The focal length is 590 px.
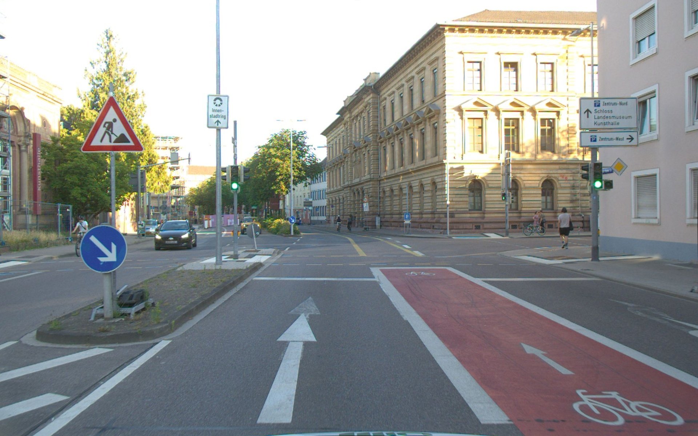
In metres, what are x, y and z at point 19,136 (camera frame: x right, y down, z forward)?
(-21.11, -4.70, 36.89)

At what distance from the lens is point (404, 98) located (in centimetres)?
6028

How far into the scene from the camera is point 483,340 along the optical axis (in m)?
7.36

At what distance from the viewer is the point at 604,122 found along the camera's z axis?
1907 centimetres

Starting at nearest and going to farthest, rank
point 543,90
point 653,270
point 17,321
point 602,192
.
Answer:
point 17,321 → point 653,270 → point 602,192 → point 543,90

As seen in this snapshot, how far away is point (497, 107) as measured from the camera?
48.6 m

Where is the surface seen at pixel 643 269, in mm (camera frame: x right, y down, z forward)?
(7831, 1429, 15917)

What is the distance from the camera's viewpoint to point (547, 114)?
4924 cm

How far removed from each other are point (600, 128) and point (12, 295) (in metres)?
17.1

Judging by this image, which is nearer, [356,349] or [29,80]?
[356,349]

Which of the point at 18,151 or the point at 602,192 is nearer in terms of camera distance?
the point at 602,192

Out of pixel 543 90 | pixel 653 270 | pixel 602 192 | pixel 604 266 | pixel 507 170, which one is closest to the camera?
pixel 653 270

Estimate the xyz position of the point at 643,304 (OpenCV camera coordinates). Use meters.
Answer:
(5.22, 1.55, 10.60)

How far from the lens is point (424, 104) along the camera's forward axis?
5368 centimetres

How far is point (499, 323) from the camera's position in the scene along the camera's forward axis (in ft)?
28.4

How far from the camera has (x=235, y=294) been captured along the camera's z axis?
11.4 meters

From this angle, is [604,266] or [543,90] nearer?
[604,266]

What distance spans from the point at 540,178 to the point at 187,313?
4455 cm

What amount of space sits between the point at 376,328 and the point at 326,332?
0.77m

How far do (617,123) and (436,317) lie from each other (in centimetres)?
1316

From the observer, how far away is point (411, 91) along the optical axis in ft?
192

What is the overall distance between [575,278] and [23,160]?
3495cm

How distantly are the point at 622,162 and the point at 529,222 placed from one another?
26635mm
